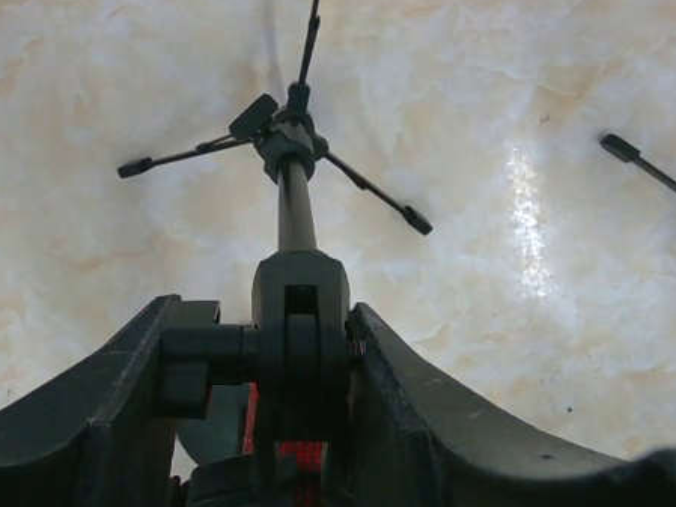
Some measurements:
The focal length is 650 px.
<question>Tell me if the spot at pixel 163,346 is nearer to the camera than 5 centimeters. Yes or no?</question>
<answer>no</answer>
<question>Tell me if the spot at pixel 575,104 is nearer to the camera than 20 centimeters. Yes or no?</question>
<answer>no</answer>
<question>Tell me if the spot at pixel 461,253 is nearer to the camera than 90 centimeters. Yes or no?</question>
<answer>yes</answer>
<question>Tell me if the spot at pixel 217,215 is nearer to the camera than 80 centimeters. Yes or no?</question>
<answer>yes</answer>
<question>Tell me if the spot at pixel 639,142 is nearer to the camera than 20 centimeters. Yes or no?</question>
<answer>no</answer>
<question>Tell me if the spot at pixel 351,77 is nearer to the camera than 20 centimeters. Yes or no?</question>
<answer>no</answer>
